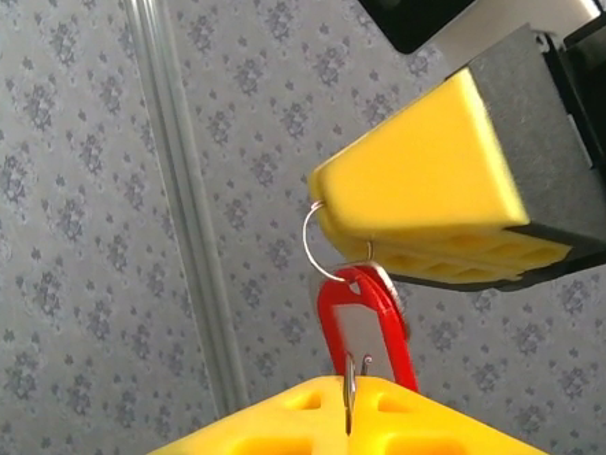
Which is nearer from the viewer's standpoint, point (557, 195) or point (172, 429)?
point (557, 195)

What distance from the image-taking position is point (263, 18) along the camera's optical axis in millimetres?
694

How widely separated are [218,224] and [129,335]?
8.08 inches

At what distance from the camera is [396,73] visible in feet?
2.16

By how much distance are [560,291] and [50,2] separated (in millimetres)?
705

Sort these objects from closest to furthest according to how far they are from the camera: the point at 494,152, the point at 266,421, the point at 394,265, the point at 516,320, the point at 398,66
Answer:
the point at 266,421
the point at 494,152
the point at 394,265
the point at 398,66
the point at 516,320

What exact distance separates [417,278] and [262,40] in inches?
24.47

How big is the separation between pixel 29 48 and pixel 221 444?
62.7 cm

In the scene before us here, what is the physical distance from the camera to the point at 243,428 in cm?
7.4

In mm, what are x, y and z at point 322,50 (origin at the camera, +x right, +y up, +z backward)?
(26, 227, -681)

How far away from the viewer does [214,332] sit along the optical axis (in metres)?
0.88

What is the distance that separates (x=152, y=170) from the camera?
77.3 centimetres

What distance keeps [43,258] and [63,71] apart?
0.699ft

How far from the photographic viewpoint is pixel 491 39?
17.6 centimetres

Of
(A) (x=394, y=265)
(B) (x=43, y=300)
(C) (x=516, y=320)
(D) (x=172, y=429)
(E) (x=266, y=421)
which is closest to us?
(E) (x=266, y=421)

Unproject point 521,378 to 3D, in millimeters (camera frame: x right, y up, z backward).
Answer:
(307, -212, -739)

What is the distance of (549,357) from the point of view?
71.4cm

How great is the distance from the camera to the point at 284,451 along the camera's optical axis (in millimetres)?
73

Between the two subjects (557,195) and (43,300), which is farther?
(43,300)

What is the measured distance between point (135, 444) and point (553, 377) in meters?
0.57

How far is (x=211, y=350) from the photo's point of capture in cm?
88.3

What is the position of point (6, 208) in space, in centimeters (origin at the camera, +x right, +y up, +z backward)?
(-29.8, 1.9, -56.0)

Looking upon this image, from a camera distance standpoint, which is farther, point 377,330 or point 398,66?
point 398,66
